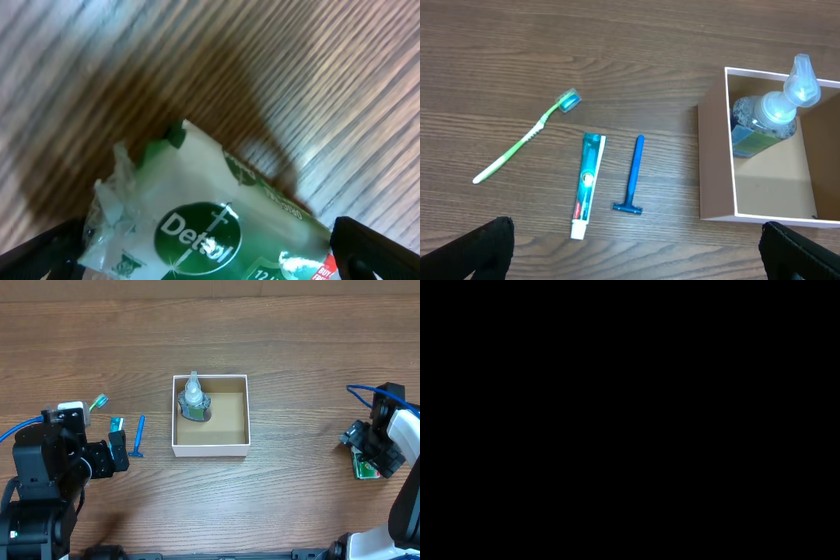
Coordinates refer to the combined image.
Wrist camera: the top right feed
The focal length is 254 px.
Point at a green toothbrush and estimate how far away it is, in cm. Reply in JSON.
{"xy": [528, 136], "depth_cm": 35.8}
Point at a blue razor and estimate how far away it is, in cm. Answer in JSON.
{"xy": [634, 175], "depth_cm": 34.9}
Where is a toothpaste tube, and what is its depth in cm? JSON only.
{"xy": [588, 184], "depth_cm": 33.6}
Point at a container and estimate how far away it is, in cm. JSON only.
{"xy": [717, 168], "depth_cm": 31.3}
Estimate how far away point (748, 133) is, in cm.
31.3
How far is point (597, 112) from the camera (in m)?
0.393
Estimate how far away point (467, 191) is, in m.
0.331
